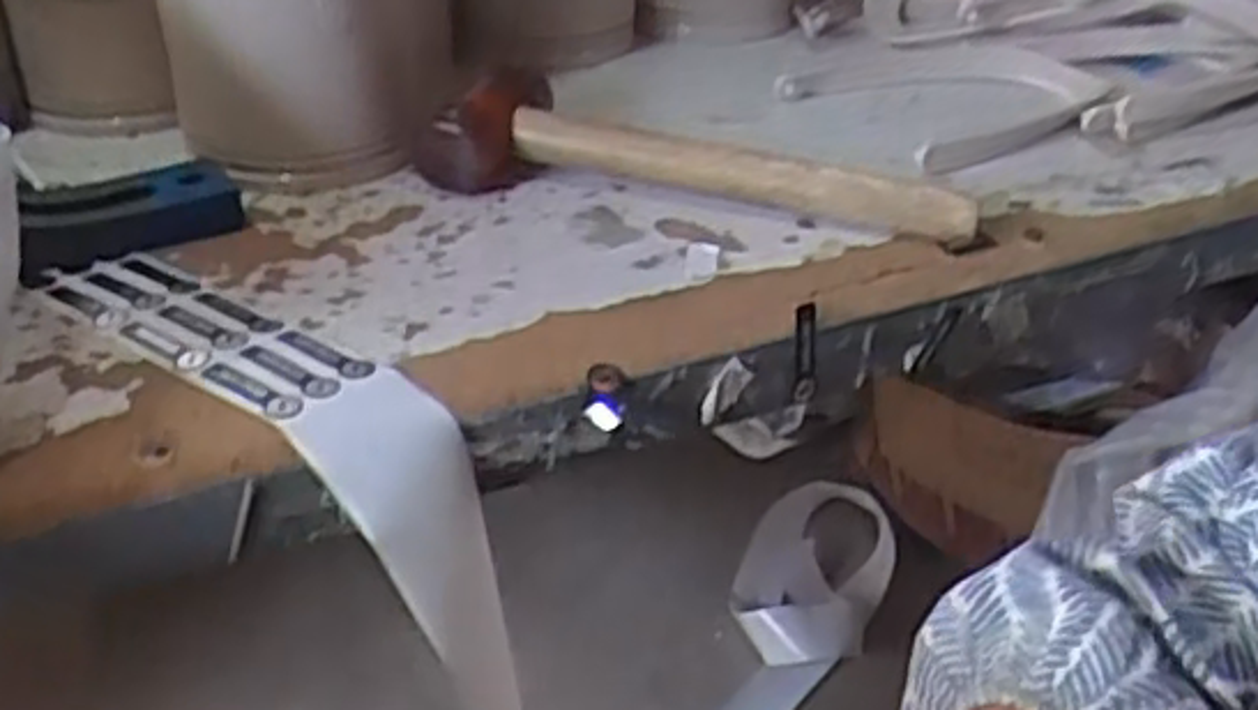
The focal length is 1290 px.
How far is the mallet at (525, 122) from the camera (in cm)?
68.2
